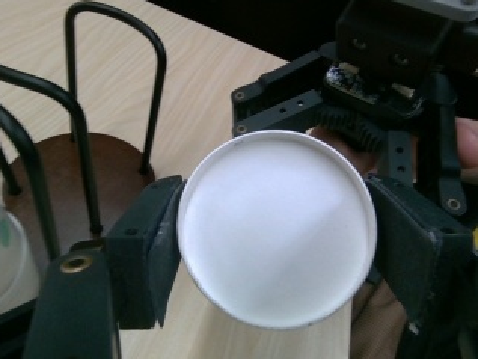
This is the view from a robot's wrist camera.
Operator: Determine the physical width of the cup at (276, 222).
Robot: Roughly 50mm
